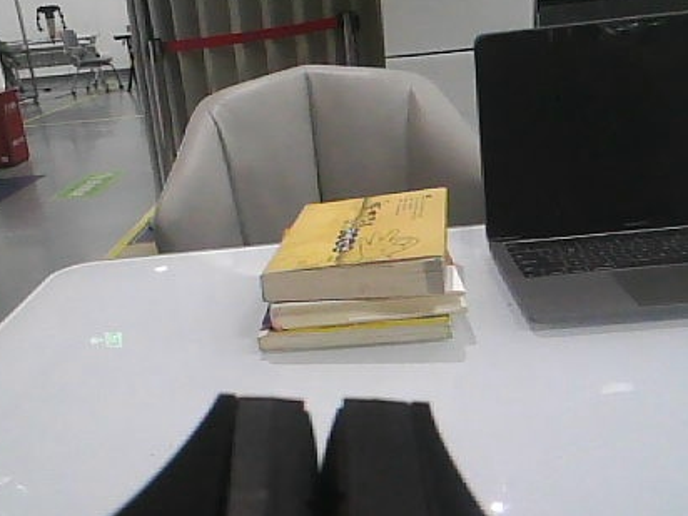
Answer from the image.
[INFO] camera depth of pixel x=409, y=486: 93 millimetres
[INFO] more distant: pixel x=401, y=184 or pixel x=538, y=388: pixel x=401, y=184
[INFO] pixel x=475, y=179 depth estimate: 1090 millimetres
